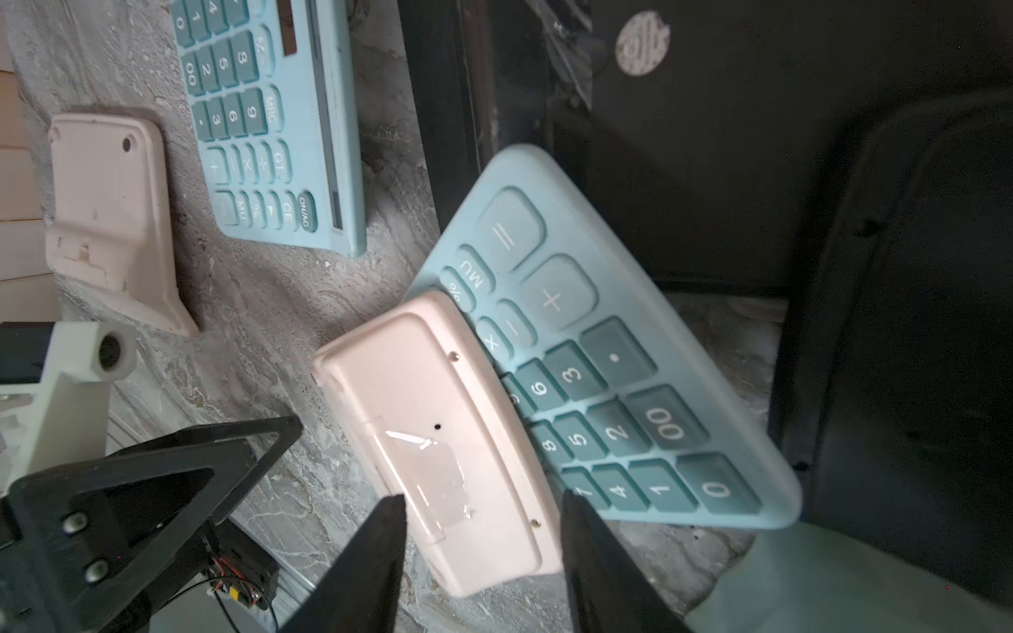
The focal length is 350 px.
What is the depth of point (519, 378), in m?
0.123
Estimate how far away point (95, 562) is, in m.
0.135
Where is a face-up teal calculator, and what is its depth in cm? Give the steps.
Pixel: (645, 433)
Edge pixels: (462, 204), (714, 525)
Apparent size = √((714 − 462)² + (525 − 204)²) = 408 px
Physical size ≈ 11.6 cm
Distance = focal length × physical size ÷ apparent size = 350 × 11.6 ÷ 408 = 10.0 cm
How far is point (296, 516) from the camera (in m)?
0.300
